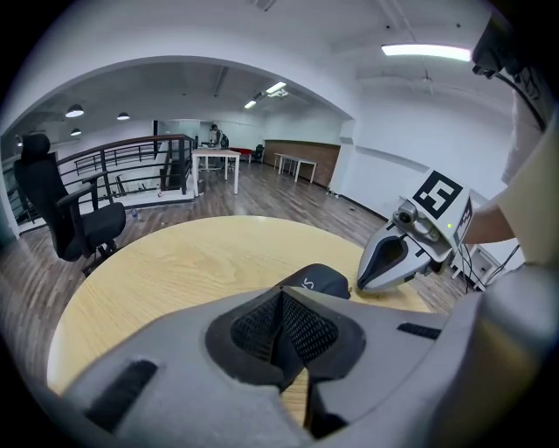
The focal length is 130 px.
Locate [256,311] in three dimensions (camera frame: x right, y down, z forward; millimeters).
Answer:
(-14, 53, 70)

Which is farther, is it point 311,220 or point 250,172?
point 250,172

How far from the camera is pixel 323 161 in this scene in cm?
396.8

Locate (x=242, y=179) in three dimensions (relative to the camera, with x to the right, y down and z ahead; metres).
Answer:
(-1.004, -1.147, 3.405)

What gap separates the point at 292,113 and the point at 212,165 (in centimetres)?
365.9

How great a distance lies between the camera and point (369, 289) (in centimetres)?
14.6

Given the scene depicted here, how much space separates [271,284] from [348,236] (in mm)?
1911

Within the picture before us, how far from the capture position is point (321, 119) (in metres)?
3.517

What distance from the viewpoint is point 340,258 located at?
24.0cm

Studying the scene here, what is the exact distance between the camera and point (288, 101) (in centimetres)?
420.0

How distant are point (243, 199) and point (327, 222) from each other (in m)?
1.476

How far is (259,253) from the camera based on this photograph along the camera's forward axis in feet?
0.720

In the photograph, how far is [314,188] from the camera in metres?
3.940

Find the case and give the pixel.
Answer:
[319, 281]

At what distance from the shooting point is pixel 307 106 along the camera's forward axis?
3.722 meters

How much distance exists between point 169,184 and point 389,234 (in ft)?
8.718

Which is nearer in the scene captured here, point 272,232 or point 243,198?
point 272,232

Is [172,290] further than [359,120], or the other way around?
[359,120]
